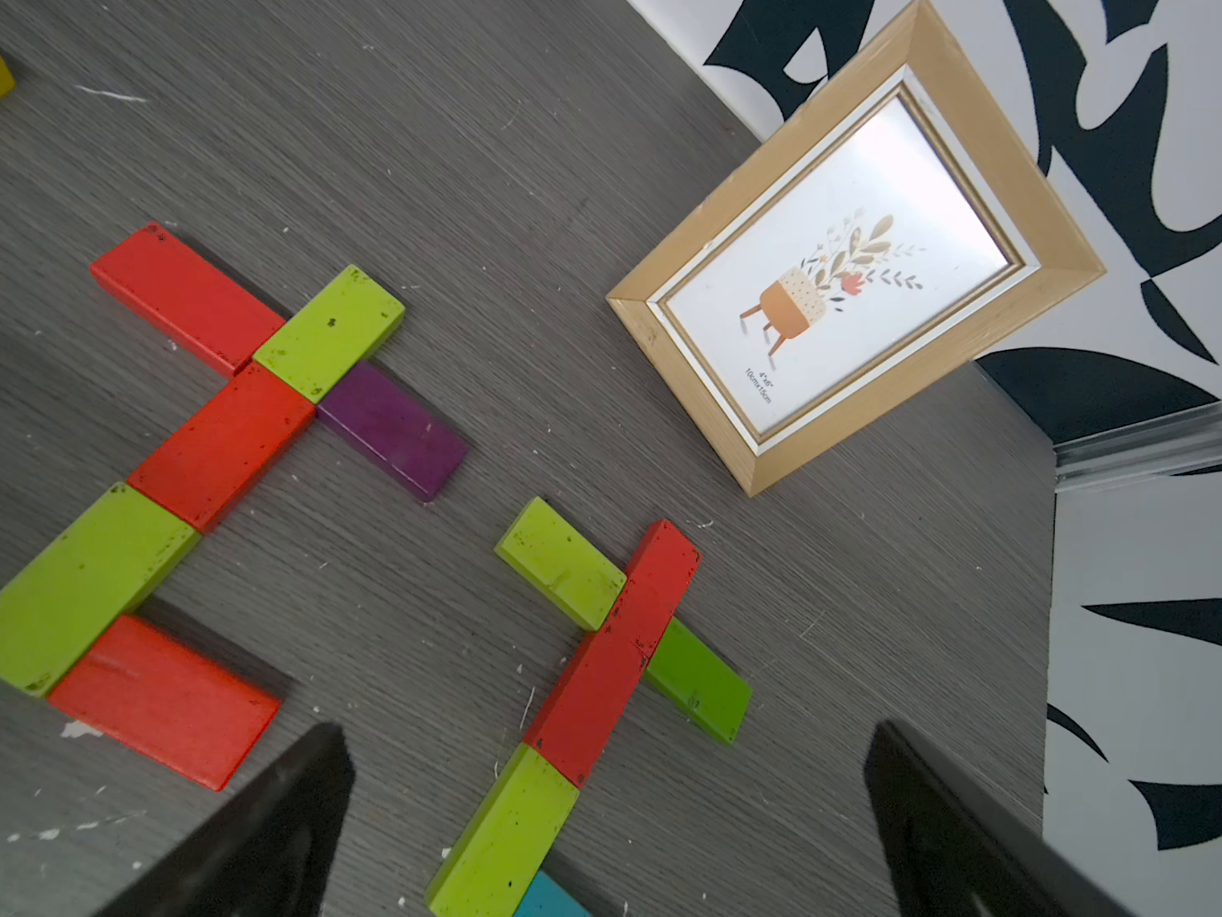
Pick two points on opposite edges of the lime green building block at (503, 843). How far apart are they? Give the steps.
Physical span ≈ 3.2 cm
Edges: (469, 822), (539, 866)
Span in the image = √((539 − 469)² + (866 − 822)²) = 83 px
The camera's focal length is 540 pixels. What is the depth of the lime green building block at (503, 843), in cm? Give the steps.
Distance from the camera = focal length × physical span ÷ span in the image = 540 × 3.2 ÷ 83 = 20.8 cm
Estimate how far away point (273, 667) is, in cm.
20.5
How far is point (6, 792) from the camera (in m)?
0.168
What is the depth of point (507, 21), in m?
0.361
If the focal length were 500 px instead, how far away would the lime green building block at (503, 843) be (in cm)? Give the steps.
Distance from the camera = focal length × physical span ÷ span in the image = 500 × 3.2 ÷ 83 = 19.3 cm
